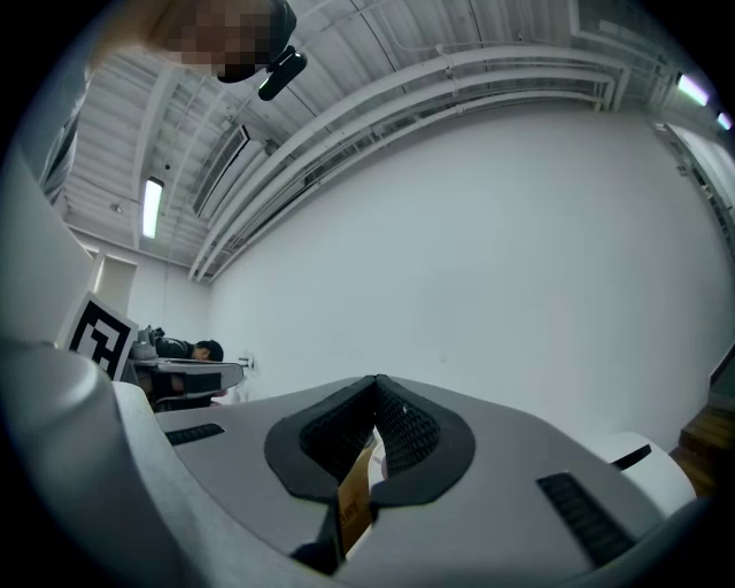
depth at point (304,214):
1.53 metres
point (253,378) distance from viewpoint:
1.39 metres
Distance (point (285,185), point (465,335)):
1.90 metres
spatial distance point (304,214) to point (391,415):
1.79 metres
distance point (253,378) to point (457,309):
1.82 metres
